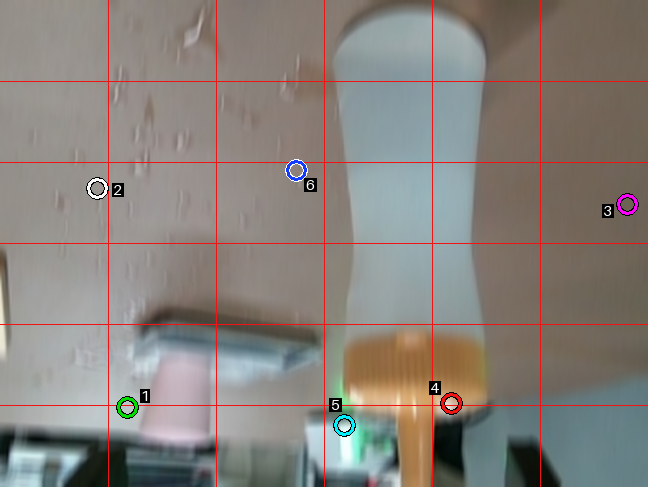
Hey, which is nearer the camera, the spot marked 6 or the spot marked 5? The spot marked 6.
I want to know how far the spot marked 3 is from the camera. 42.4 centimeters.
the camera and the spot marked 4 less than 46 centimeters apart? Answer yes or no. Yes.
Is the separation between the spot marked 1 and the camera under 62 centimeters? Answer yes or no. No.
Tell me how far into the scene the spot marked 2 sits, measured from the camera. 43.4 centimeters.
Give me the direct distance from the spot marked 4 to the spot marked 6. 21.7 centimeters.
